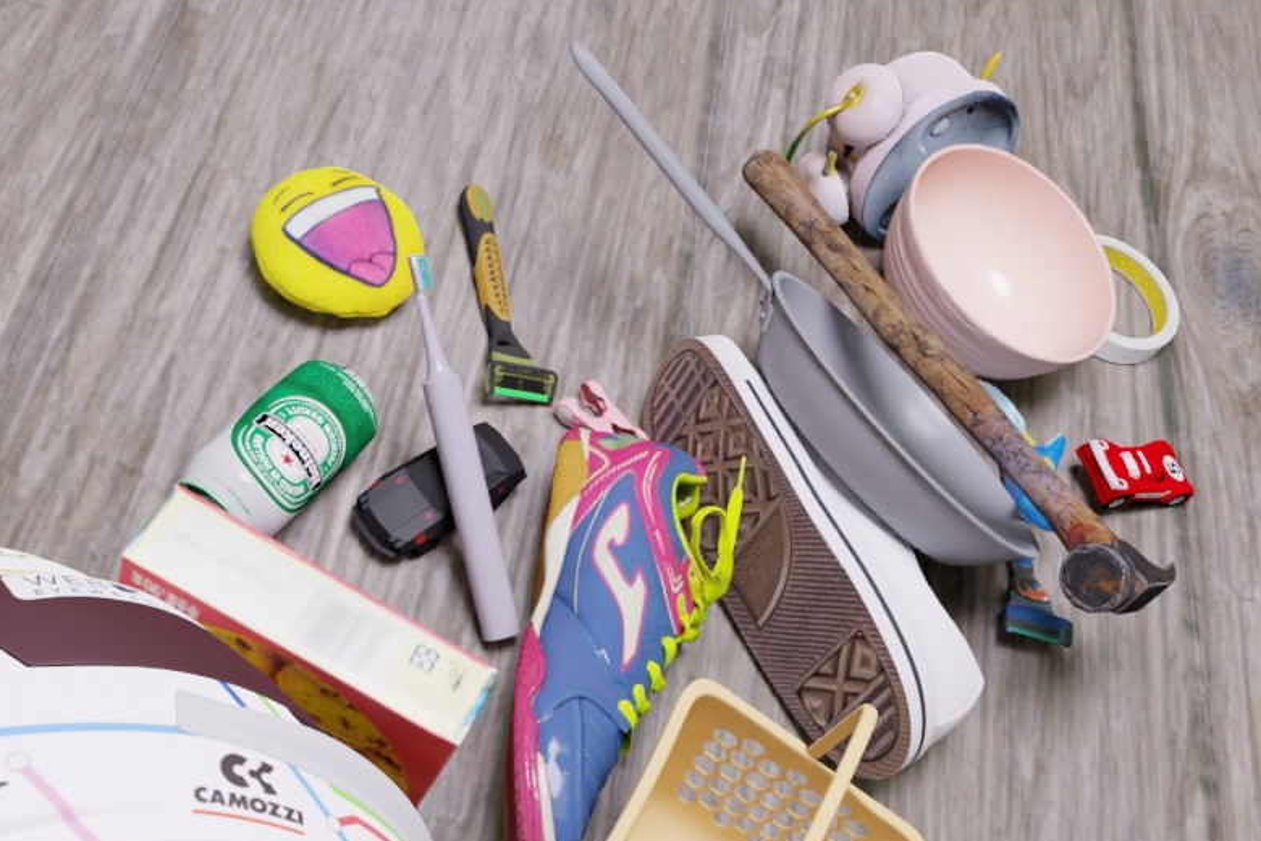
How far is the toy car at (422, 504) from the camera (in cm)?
73.7
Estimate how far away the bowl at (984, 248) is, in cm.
90.2
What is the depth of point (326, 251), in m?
0.775
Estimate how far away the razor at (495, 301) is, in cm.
82.4
